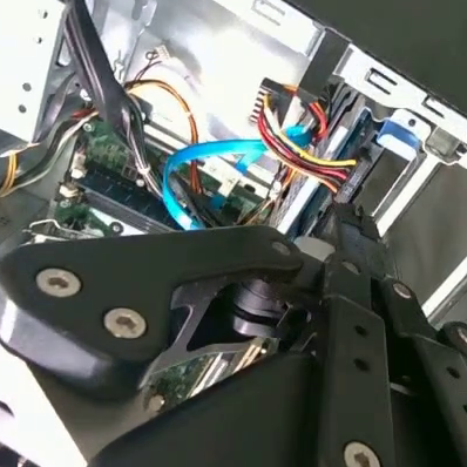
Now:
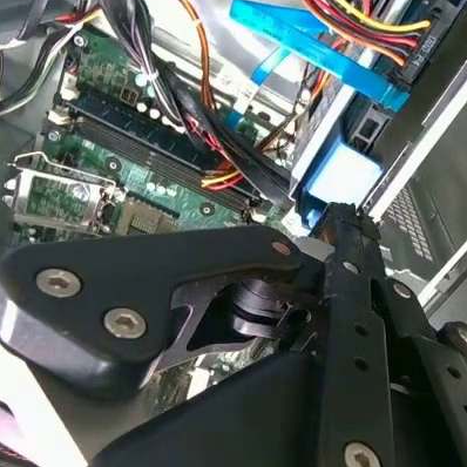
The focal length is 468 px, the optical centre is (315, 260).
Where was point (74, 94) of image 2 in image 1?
[82, 173]
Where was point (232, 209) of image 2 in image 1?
hidden
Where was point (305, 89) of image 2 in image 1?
[277, 180]
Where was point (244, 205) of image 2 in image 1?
hidden
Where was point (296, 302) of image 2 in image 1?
on the gripper
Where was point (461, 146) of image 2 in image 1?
[422, 222]
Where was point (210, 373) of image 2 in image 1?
hidden
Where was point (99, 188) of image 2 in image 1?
hidden
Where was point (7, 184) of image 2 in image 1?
hidden
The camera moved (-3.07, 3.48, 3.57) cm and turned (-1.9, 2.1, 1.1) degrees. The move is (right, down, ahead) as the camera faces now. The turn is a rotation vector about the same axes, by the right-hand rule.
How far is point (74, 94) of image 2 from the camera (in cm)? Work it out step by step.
Match in image 1: (82, 173)
Lens distortion: small
Corrected for the turn = (82, 173) rotated by (1.9, -2.1, -1.1) degrees = (57, 160)
Disparity in y = 160 − 94 = 66 px
Pixels from centre = 160 − 260 = -100 px
Depth = (focal length × move down − pixels from centre × move ahead) / disparity = (468 × 3.48 − (-100) × 3.57) / 66 = (1628.64 − (-357)) / 66 = 1985.64 / 66 = 30.1 cm
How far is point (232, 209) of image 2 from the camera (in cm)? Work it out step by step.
Match in image 1: hidden, so can't triangulate
Depth by eye ≈ 35.8 cm
